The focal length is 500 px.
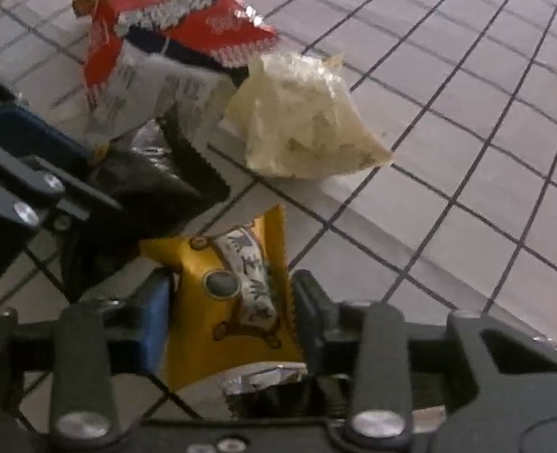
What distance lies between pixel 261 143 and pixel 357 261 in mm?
62

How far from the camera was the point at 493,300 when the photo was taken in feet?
0.648

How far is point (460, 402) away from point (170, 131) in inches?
5.07

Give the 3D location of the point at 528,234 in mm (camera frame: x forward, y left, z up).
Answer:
(216, -118, -6)

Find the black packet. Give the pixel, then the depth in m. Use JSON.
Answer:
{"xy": [164, 177], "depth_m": 0.159}

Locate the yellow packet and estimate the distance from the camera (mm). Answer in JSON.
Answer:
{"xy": [238, 278], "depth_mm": 136}

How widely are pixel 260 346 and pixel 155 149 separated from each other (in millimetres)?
75

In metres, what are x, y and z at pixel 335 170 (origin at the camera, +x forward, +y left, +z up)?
(0.211, -0.024, 0.023)

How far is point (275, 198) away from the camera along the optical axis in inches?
8.67

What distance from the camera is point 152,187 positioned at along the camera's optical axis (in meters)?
0.160

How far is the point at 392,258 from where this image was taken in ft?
0.678

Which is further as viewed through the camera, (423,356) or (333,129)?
(333,129)

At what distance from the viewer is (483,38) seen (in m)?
0.294

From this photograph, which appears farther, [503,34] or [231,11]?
[503,34]

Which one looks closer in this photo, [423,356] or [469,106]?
[423,356]

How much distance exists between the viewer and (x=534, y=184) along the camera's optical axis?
232 mm

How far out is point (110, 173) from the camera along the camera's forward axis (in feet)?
0.528

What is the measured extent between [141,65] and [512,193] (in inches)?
7.32

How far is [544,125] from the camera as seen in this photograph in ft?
0.837
